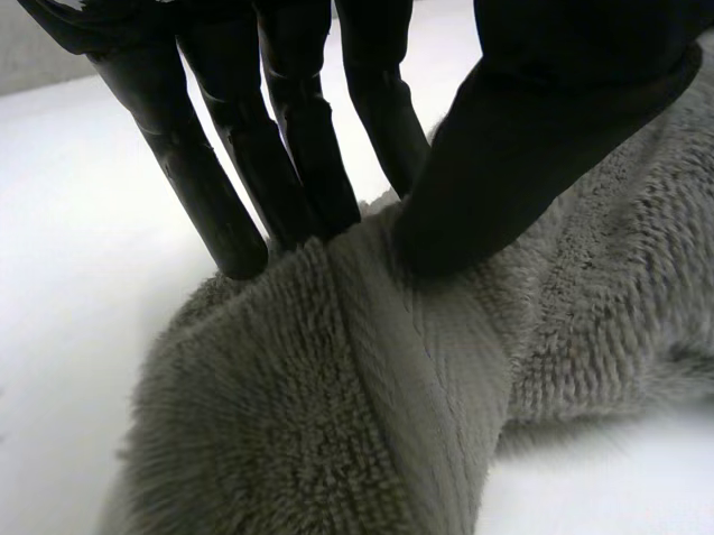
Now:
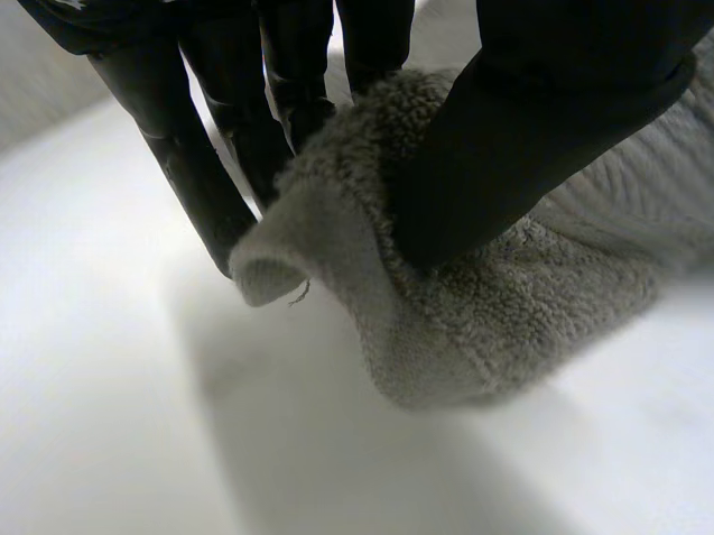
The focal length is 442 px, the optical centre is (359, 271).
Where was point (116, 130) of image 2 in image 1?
[20, 124]
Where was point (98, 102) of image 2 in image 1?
[24, 88]
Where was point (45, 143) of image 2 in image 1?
out of view
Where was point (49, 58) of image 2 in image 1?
out of view
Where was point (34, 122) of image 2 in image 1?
out of view
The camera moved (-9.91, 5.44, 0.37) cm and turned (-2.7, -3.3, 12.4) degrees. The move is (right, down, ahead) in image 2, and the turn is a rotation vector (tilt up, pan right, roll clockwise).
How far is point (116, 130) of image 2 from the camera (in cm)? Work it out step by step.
Match in image 1: (20, 124)
Lens distortion: small
Corrected for the turn = (20, 124) rotated by (2.7, 3.3, -12.4) degrees = (30, 179)
Disparity in x = 30 − 116 = -86 px
Pixels from centre = 30 − 359 = -329 px
Depth = (focal length × move right − pixels from centre × move ahead) / disparity = (442 × (-9.91) − (-329) × 0.37) / (-86) = (-4380.22 − (-121.73)) / (-86) = -4258.49 / (-86) = 49.5 cm
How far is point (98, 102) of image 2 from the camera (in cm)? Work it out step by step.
Match in image 1: (24, 88)
Lens distortion: small
Corrected for the turn = (24, 88) rotated by (2.7, 3.3, -12.4) degrees = (25, 144)
Disparity in x = 25 − 98 = -73 px
Pixels from centre = 25 − 359 = -334 px
Depth = (focal length × move right − pixels from centre × move ahead) / disparity = (442 × (-9.91) − (-334) × 0.37) / (-73) = (-4380.22 − (-123.58)) / (-73) = -4256.64 / (-73) = 58.3 cm
